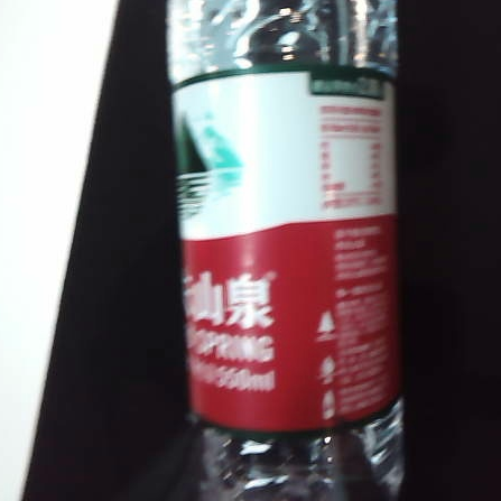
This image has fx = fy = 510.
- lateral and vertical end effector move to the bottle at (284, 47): 0.0 inches right, then 2.3 inches up.
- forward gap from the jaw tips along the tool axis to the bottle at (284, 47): 2.3 inches.
